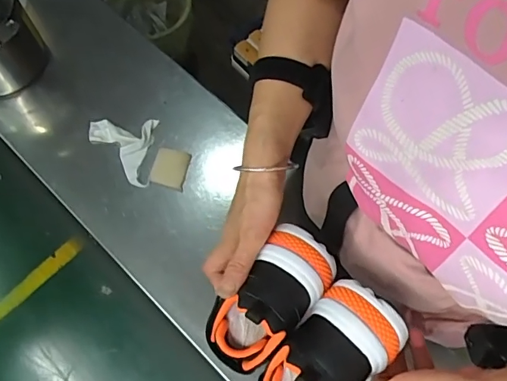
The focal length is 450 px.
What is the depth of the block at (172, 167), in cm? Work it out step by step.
Edge pixels: (175, 149), (165, 186)
True span ~ 5.4 cm
Apparent span = sqrt((175 - 165)**2 + (186 - 149)**2) = 38 px
Distance = focal length * true span / apparent span = 450 * 5.4 / 38 = 63.9 cm
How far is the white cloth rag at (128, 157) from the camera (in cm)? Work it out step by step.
Edge pixels: (89, 123), (159, 123)
True span ~ 10.0 cm
Apparent span = 159 - 89 = 70 px
Distance = focal length * true span / apparent span = 450 * 10.0 / 70 = 64.3 cm
